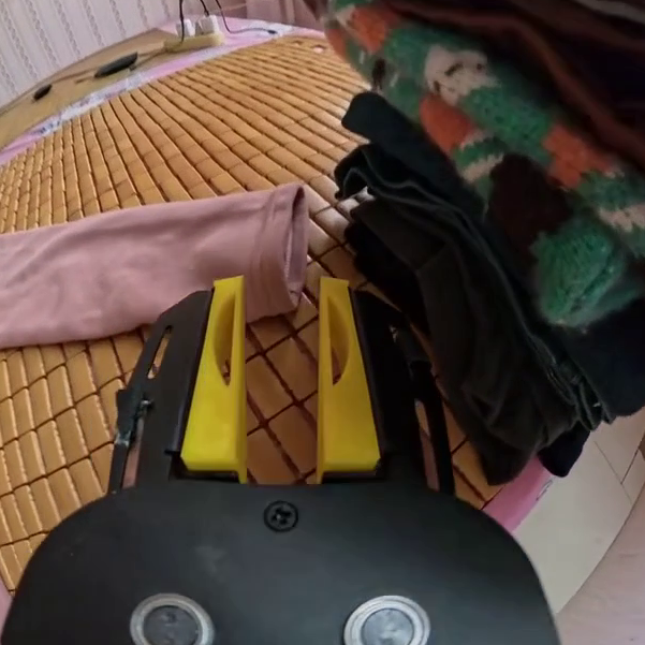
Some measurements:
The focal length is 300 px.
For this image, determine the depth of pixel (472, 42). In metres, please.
Maybe 0.061 m.

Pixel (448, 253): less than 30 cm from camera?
Yes

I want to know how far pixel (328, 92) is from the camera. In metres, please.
It's about 0.362 m away.

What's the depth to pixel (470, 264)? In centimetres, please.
Approximately 15.2 cm.

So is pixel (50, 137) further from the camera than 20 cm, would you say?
Yes

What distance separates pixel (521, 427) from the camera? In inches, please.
The depth is 5.5 in.

